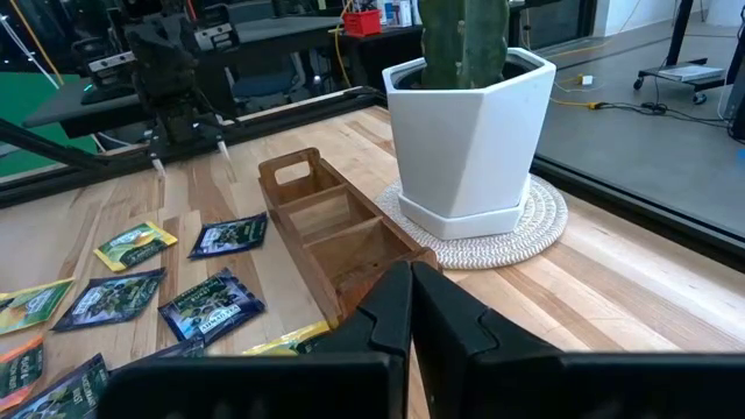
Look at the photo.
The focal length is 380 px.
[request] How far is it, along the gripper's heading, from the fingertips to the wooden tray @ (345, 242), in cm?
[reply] 18.2
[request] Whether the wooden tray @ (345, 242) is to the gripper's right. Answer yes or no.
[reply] no
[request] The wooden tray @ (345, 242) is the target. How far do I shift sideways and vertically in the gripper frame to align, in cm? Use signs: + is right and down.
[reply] [-4.0, 7.6]
